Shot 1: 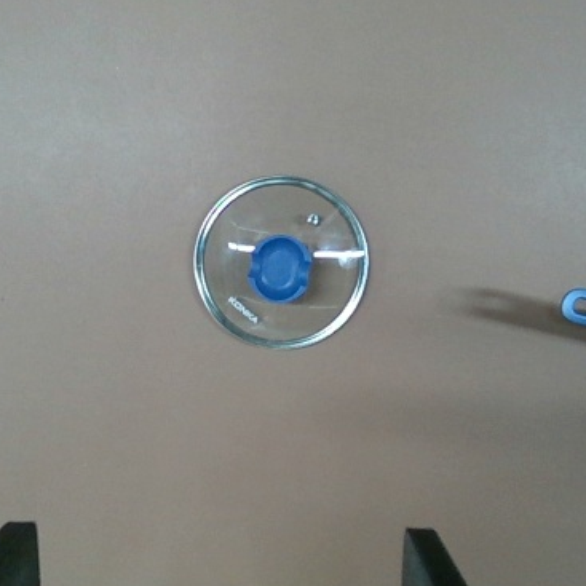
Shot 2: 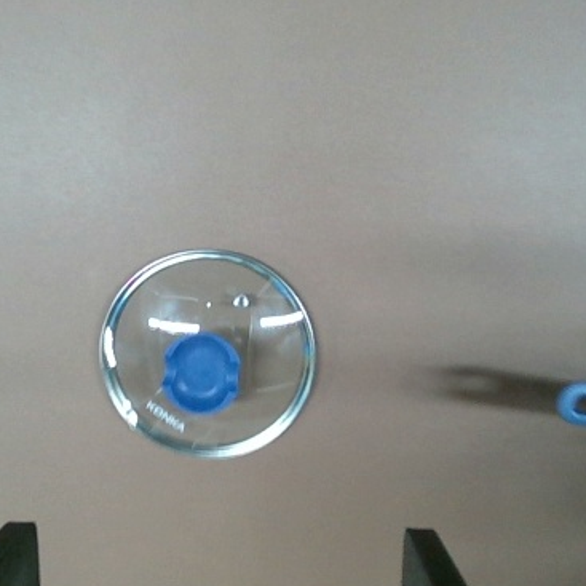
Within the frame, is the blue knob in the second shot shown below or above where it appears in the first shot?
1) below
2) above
1
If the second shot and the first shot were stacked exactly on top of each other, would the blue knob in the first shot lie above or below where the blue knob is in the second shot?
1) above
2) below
1
